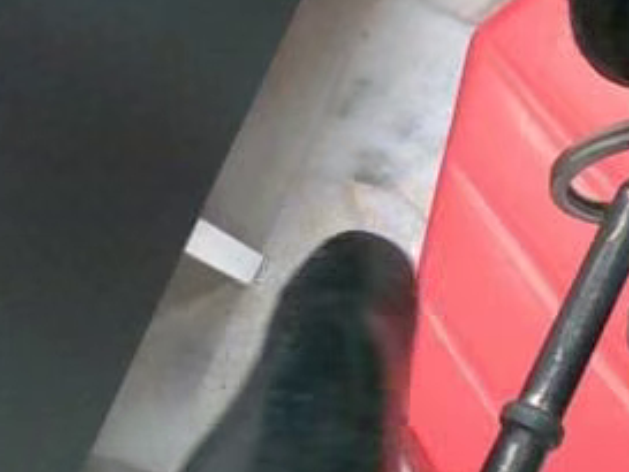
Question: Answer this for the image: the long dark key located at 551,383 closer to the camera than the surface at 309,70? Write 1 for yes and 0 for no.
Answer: 1

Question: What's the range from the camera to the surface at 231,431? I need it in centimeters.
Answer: 7.1 cm.

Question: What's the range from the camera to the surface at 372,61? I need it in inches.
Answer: 42.4 in.

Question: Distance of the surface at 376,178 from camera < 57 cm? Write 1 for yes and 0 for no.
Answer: 0

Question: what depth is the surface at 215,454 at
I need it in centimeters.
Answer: 7.0 cm.

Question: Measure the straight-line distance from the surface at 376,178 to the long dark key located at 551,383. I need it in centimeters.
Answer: 92.0 cm.

